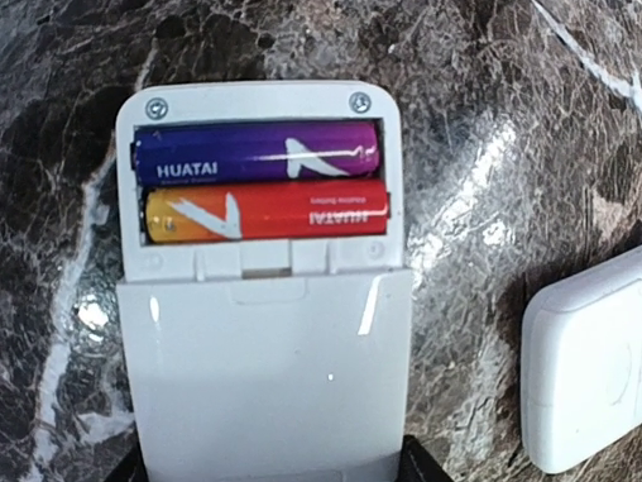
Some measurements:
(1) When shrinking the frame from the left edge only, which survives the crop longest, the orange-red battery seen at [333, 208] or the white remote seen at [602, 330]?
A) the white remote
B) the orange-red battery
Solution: A
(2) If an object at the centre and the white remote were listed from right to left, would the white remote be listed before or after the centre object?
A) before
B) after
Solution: A
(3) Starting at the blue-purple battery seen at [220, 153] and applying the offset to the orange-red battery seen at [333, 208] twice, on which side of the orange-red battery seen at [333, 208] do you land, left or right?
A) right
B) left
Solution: A
